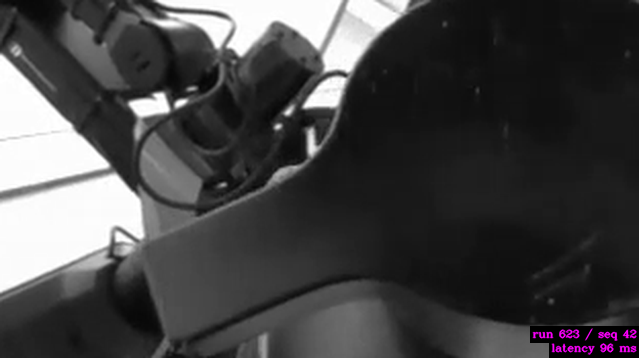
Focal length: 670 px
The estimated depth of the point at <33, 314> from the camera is 45.3 cm.
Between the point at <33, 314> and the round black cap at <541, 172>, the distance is 45.1 cm.
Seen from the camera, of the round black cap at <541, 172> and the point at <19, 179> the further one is the point at <19, 179>.
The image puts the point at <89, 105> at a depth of 49.2 cm.
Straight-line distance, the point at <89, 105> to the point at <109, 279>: 12.0 cm.
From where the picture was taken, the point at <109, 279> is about 48.4 cm away.
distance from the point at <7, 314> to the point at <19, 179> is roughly 129.9 cm
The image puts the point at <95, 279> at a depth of 48.1 cm.
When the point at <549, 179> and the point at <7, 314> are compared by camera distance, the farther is the point at <7, 314>.
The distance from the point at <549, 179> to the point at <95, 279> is 46.2 cm.
